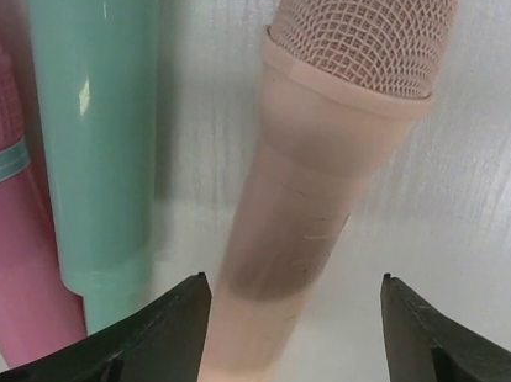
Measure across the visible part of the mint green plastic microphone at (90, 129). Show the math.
Real size ≈ 3.1 cm
Endpoints: (42, 129), (154, 129)
Apparent size = 154 - 42 = 112 px
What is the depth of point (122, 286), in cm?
17.1
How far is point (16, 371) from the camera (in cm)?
7.9
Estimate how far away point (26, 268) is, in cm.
16.3
